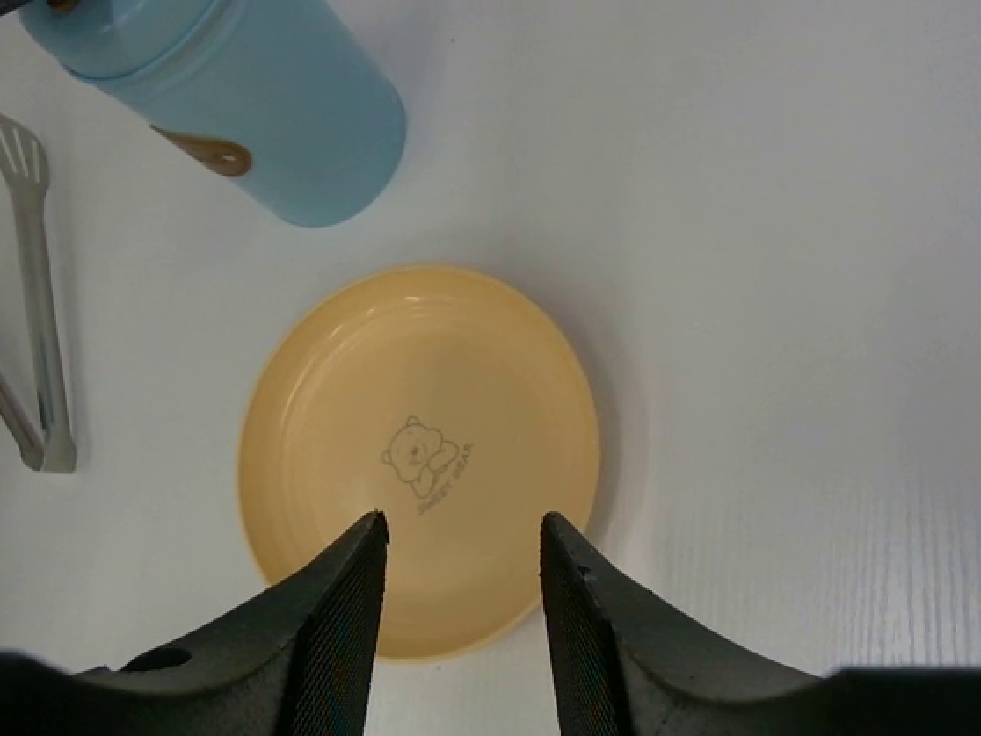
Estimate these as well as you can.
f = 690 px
How far forward must the end effector still travel before its fingertips draw level with the yellow-orange plate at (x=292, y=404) in mm? Tell me briefly.
=> Around 178 mm to go.
Teleop check — nudging the hand 460 mm forward, would it still be short of the light blue lunch box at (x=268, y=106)? Answer yes or no.
=> no
how much further forward from fingertips to the small bear
In mm, please. Tell me briefly.
=> 136 mm.
Camera view: the light blue lunch box left or right of the gripper? Tell me briefly.
=> Going by the photo, left.
Is the small bear left or right of the gripper, and by how much in mm? Tell me briefly.
=> Should be 21 mm left.
Left of the end effector or right of it, where's the yellow-orange plate? Tell me briefly.
=> My answer: left.
